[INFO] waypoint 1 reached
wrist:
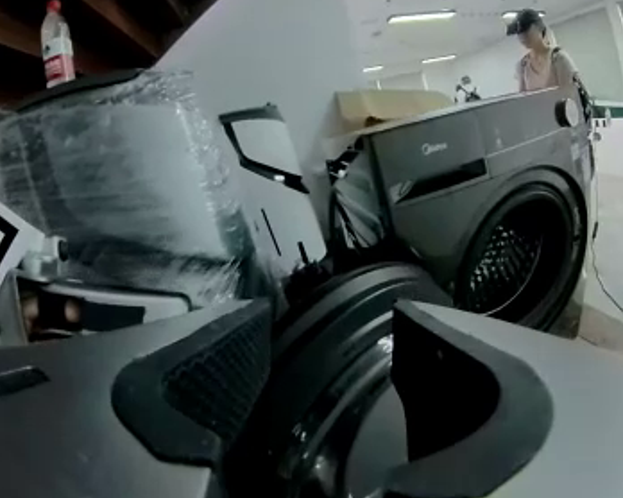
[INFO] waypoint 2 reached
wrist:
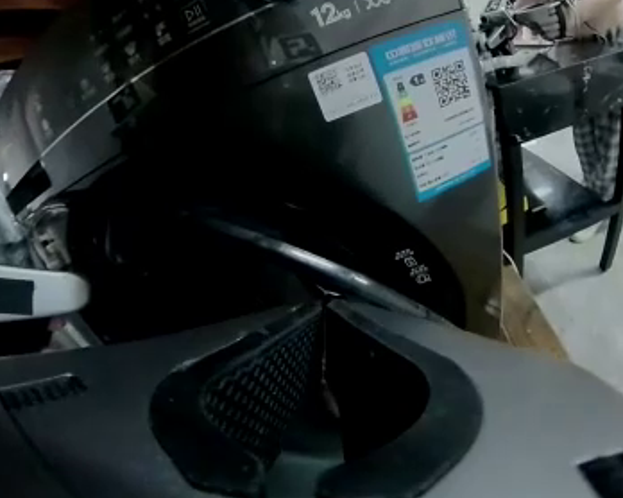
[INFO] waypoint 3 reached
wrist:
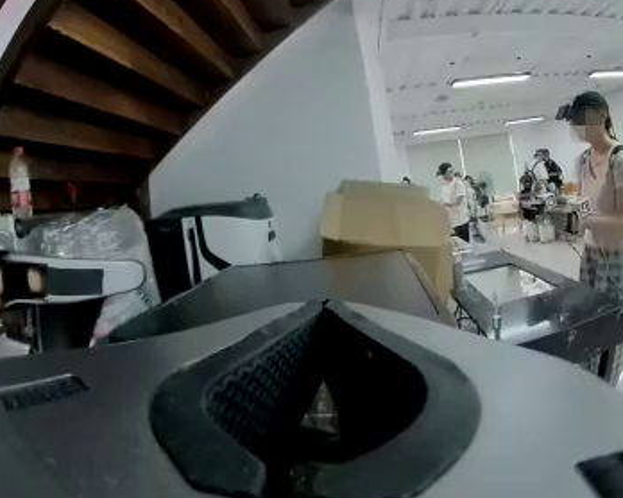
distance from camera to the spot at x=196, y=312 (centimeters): 53
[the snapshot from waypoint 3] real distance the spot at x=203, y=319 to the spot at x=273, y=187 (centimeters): 137
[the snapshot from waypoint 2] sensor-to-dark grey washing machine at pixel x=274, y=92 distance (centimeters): 14
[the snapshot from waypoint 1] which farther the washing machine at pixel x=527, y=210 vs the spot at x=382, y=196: washing machine at pixel x=527, y=210
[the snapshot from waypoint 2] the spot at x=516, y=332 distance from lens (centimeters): 61
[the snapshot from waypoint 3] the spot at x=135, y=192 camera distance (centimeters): 191
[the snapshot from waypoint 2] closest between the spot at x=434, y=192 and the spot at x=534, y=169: spot at x=434, y=192
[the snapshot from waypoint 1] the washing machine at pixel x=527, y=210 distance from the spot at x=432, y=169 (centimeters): 30
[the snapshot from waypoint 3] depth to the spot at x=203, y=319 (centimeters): 49
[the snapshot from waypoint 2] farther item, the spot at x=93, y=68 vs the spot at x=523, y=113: spot at x=523, y=113
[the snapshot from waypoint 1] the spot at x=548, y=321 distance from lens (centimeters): 60
